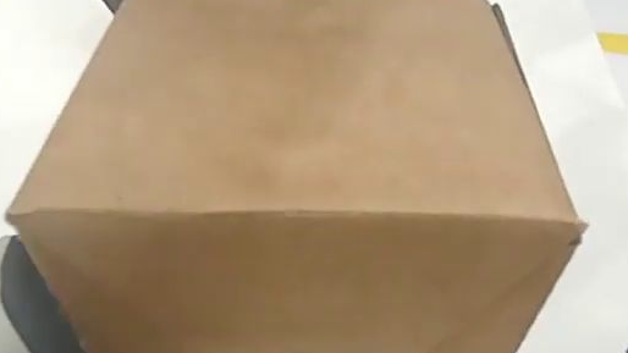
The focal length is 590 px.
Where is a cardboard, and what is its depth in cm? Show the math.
Position in the image: (301, 219)
Edges: (10, 211), (575, 247)
Size in pixels = sqrt((575 - 10)^2 + (247 - 211)^2) = 566 px
Physical size ≈ 7.9 cm
Depth = focal length * physical size / size in pixels = 590 * 7.9 / 566 = 8.2 cm
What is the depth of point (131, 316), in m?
0.091
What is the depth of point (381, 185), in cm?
8.4
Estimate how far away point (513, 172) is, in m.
0.088
